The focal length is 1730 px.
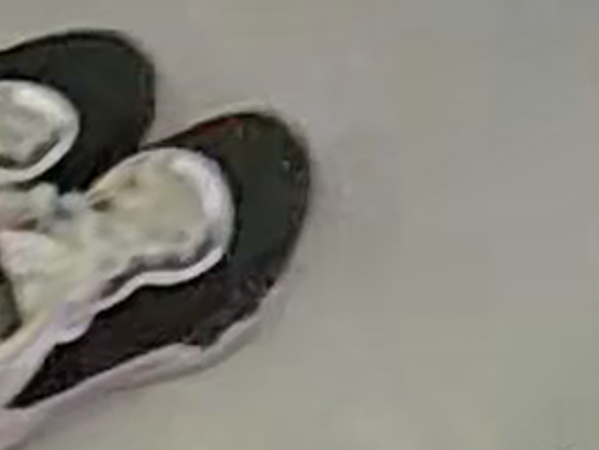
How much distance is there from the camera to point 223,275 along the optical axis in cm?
96.4

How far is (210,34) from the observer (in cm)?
113.4

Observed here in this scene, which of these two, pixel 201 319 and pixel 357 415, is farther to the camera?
pixel 357 415

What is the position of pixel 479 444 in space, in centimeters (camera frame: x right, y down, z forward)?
(11.7, 14.3, 116.0)

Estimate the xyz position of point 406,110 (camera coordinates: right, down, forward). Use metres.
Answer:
(0.070, -0.076, 1.147)

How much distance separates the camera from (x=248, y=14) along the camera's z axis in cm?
113.8

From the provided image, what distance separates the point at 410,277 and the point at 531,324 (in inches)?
3.32

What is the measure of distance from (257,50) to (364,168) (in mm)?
104

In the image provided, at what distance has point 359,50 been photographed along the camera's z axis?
1147 millimetres

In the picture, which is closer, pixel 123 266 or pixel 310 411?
pixel 123 266

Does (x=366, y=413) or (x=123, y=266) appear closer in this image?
(x=123, y=266)

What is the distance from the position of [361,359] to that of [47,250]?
29.7 cm

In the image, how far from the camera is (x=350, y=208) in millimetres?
1138

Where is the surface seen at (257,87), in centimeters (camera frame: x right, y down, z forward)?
(-2.7, -9.0, 113.2)

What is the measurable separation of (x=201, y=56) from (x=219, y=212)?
0.599ft

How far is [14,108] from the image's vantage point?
1006 mm

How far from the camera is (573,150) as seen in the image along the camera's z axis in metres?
1.158

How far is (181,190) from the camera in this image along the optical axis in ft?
3.214

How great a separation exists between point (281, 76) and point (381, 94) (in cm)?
6.7

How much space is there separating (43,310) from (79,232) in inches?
2.59

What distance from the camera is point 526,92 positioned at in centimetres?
116.2
